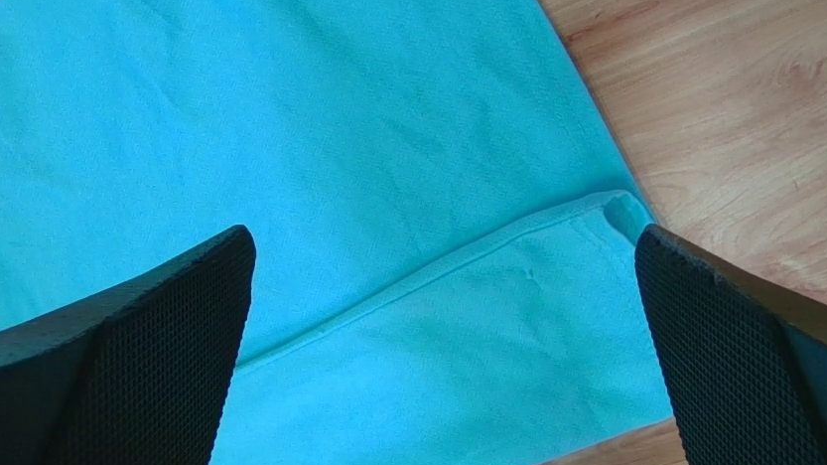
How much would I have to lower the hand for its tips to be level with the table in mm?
I'd estimate 144 mm.
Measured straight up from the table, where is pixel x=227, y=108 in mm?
It's 0 mm up.
